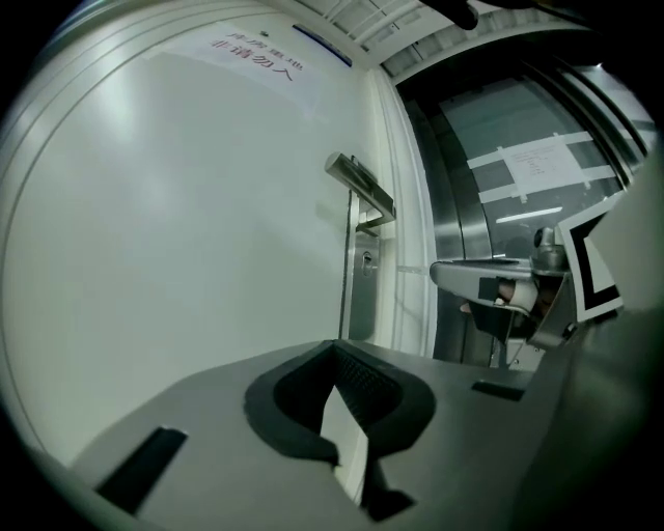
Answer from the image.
depth of the surface at (418,267)
Don't use digits. Answer: twenty-nine centimetres
I'd like the distance from the camera to the surface at (429,294). Don't use digits. Answer: twenty-nine centimetres
The surface at (250,320) — depth? Don't use digits. Answer: fourteen centimetres
If you measured from the camera, would the surface at (222,225) or the surface at (370,235) be closer? Answer: the surface at (222,225)
Depth-wise, the surface at (453,225) or the surface at (378,208): which comes first? Answer: the surface at (378,208)
Can you measure the surface at (453,225) to the surface at (222,225)? Don't use digits. Answer: sixty-three centimetres
